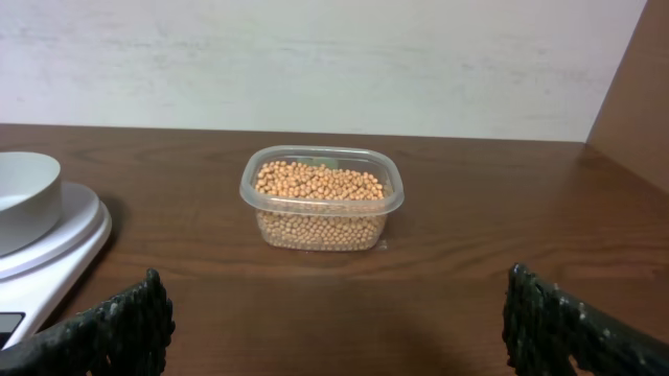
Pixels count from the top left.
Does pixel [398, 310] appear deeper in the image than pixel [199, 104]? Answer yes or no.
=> no
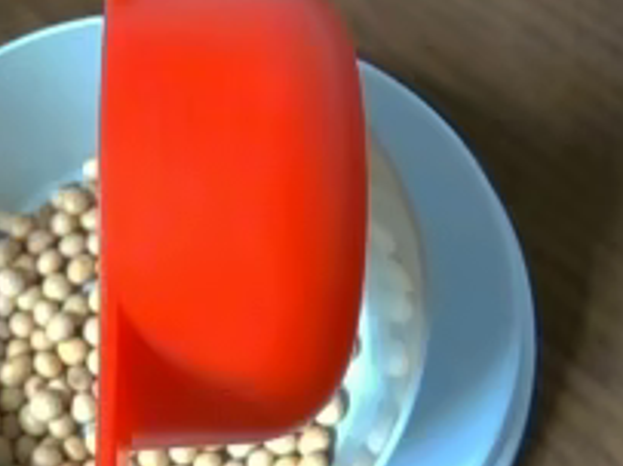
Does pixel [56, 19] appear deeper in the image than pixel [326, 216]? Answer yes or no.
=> yes
